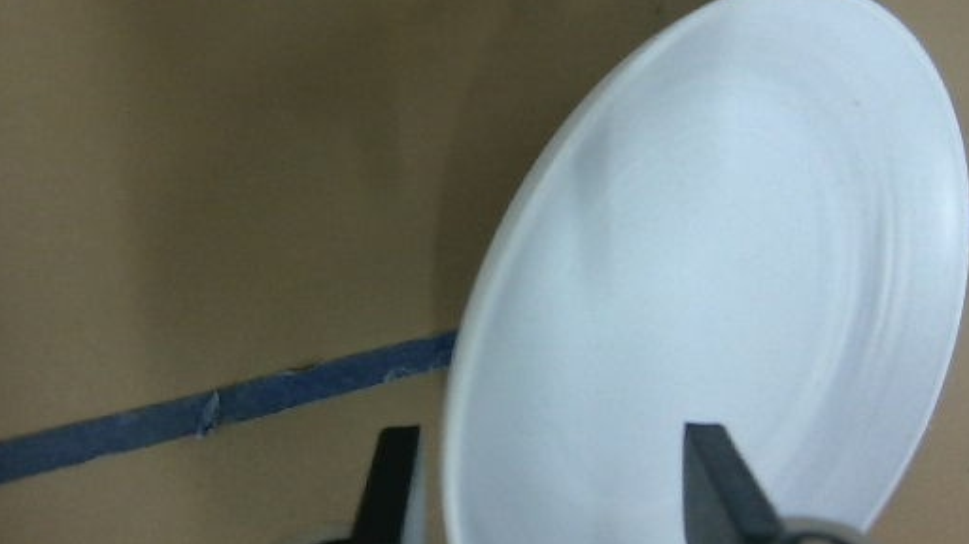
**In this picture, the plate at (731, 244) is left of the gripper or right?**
Right

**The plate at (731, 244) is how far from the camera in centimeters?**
27.9 cm

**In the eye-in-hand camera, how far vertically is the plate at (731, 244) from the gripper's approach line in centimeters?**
Up by 1.8 cm

